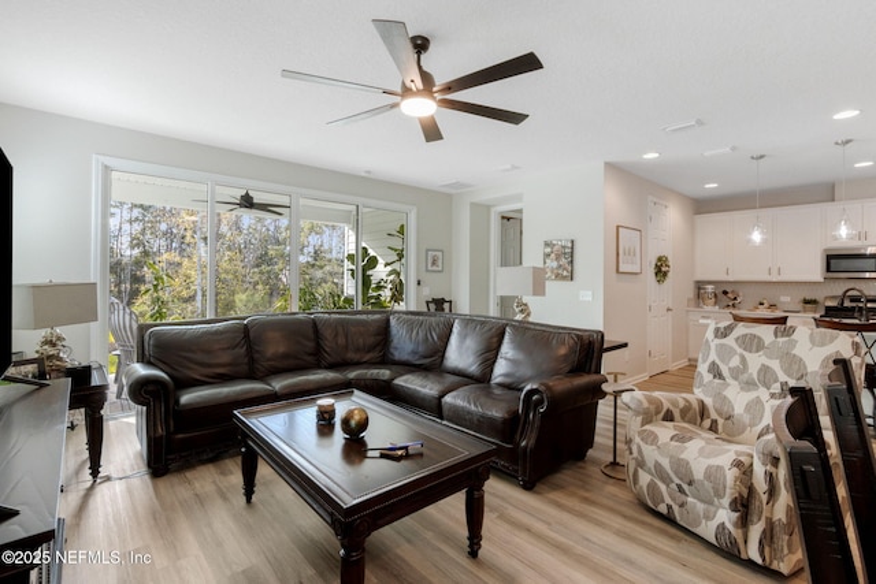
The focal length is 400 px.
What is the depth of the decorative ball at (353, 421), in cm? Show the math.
Edge pixels: (355, 406), (355, 439)
True span ≈ 17.0 cm
Apparent span = 439 − 406 = 33 px
Distance = focal length × true span / apparent span = 400 × 17.0 / 33 = 206.1 cm
